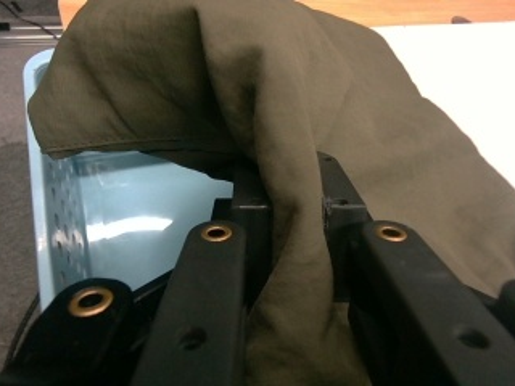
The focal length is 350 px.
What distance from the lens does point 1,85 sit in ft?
3.334

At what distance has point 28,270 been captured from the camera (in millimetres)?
825

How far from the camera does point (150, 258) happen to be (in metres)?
0.254

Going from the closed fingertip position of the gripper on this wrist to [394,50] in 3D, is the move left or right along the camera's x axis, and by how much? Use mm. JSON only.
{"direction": "right", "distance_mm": 161}

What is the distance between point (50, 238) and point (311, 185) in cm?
14.5

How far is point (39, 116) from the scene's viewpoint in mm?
114

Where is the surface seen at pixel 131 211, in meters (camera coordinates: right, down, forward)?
(-0.096, 0.014, 0.267)

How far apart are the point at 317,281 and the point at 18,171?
1.067m

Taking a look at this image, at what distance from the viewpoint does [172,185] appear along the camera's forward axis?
0.284m

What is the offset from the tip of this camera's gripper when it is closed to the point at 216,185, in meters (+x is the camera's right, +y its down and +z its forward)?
(-0.045, -0.008, 0.181)

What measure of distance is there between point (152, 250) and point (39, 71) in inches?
5.36

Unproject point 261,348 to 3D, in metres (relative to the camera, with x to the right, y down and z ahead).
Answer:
(0.001, 0.034, 0.077)

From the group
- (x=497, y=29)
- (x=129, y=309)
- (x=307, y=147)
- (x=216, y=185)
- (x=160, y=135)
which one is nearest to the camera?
(x=129, y=309)

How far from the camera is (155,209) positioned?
0.891 ft

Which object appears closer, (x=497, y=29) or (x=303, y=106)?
(x=303, y=106)

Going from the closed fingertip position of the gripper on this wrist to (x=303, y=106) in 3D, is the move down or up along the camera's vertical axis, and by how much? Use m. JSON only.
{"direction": "up", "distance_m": 0.023}

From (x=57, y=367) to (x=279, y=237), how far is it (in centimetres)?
5.3

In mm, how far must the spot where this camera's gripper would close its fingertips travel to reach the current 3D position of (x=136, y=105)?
59

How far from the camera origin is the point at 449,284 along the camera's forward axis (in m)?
0.060

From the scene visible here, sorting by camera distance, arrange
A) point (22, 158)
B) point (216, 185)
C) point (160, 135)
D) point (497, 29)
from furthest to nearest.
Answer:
point (22, 158) > point (497, 29) > point (216, 185) > point (160, 135)

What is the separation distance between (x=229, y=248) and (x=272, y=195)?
0.021 metres

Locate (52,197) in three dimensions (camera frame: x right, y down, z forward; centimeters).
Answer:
(-11.0, 0.2, 18.7)

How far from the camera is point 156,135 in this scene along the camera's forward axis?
124 mm

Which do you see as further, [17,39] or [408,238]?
[17,39]

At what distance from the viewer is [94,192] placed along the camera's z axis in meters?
0.266

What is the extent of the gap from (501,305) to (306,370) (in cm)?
4.1

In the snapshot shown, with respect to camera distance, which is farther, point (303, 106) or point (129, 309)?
point (303, 106)
